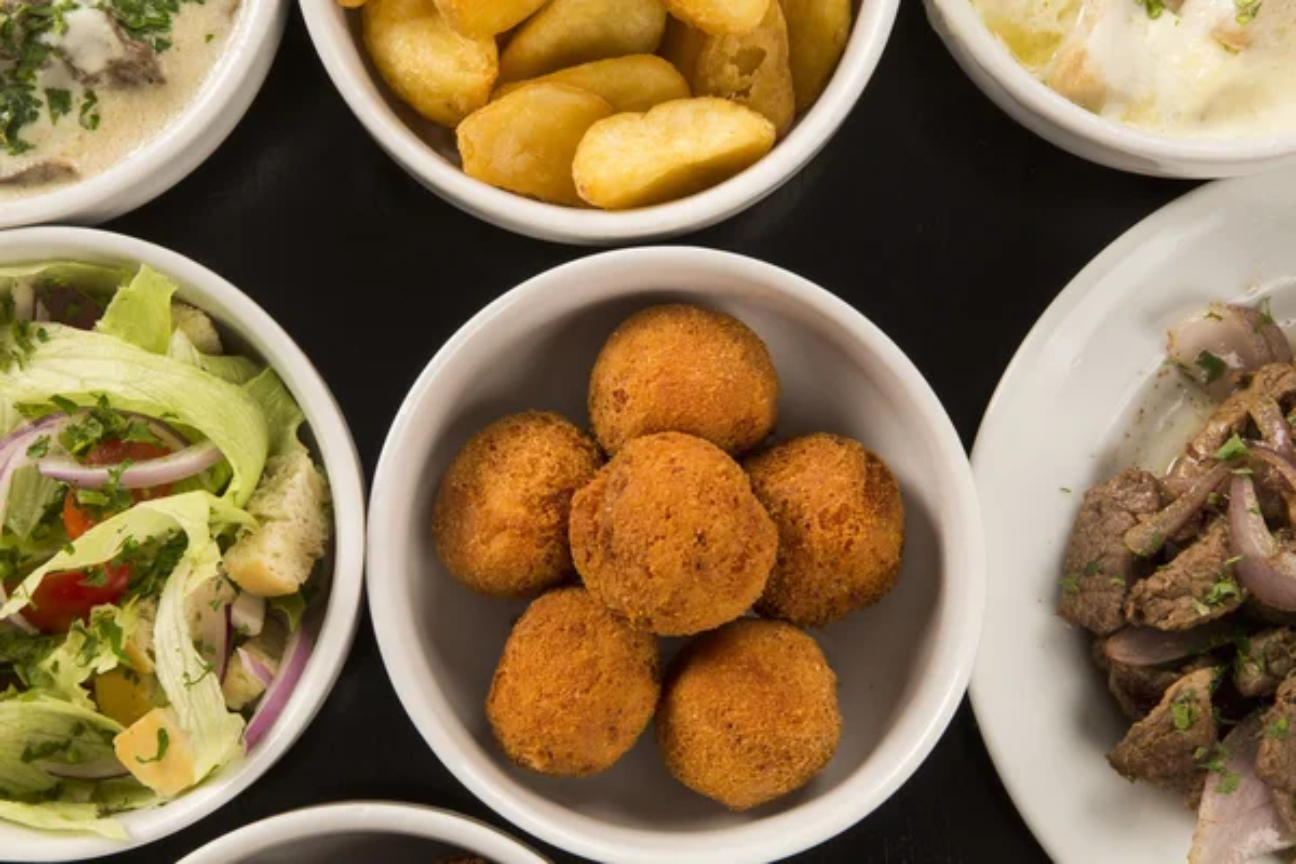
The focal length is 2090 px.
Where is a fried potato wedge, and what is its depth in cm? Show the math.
Location: (668, 152)
Endpoints: (575, 176), (772, 126)
Span in the image = √((772 − 575)² + (176 − 126)²) = 203 px
Real span ≈ 4.3 cm
Distance from the camera = focal length × real span ÷ span in the image = 2090 × 4.3 ÷ 203 = 44.3 cm
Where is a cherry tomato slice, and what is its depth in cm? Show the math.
Location: (74, 597)
Endpoints: (24, 616), (128, 573)
Span in the image = √((128 − 24)² + (616 − 573)²) = 113 px
Real span ≈ 2.4 cm
Distance from the camera = focal length × real span ÷ span in the image = 2090 × 2.4 ÷ 113 = 44.4 cm
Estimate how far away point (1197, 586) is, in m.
0.471
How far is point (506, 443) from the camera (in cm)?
45.1
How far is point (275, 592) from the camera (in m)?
0.451
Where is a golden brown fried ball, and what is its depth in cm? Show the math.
Location: (672, 536)
Endpoints: (599, 474), (754, 601)
Span in the image = √((754 − 599)² + (601 − 474)²) = 200 px
Real span ≈ 4.1 cm
Distance from the camera = focal length × real span ÷ span in the image = 2090 × 4.1 ÷ 200 = 42.8 cm
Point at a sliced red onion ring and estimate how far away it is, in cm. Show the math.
Location: (135, 471)
Endpoints: (46, 476), (223, 456)
Span in the image = √((223 − 46)² + (476 − 456)²) = 178 px
Real span ≈ 3.8 cm
Distance from the camera = focal length × real span ÷ span in the image = 2090 × 3.8 ÷ 178 = 44.6 cm
